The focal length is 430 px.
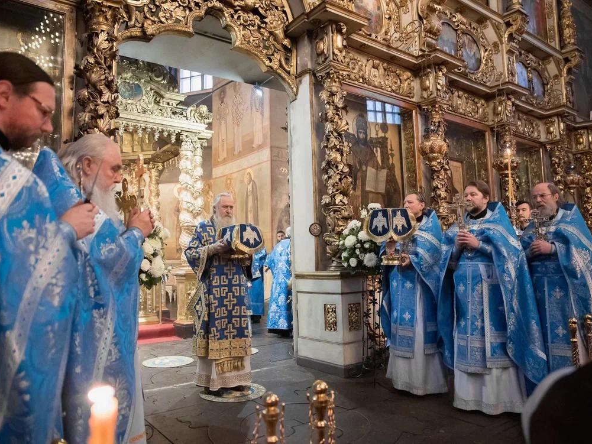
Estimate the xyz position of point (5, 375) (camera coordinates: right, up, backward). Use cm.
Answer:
(-93, -49, -135)

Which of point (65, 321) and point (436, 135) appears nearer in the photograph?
point (65, 321)

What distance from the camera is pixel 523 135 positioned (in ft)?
34.0

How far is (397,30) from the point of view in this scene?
7.46 m

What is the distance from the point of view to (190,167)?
10525 millimetres

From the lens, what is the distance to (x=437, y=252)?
4.78m

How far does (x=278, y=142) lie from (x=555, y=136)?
26.9 feet

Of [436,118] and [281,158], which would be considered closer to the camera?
[436,118]

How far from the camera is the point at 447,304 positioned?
463 cm

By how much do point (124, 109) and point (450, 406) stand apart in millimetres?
9025

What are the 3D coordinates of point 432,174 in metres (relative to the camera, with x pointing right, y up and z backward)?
(2.34, 0.81, -7.40)

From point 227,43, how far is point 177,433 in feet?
16.7

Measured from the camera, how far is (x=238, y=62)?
256 inches

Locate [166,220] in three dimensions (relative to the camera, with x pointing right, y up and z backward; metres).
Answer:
(-5.05, 0.05, -16.51)

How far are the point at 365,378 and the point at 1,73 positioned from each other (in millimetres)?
5034

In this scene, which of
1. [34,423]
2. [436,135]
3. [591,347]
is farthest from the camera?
[436,135]

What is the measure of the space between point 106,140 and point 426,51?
6.42 m

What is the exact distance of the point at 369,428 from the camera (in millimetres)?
3682

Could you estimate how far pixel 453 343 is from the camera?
176 inches

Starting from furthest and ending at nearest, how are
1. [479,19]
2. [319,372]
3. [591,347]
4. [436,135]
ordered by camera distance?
[479,19] → [436,135] → [319,372] → [591,347]

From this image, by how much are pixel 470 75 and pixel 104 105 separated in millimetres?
7498

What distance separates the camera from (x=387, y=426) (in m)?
3.73

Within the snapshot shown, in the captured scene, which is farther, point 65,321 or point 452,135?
point 452,135
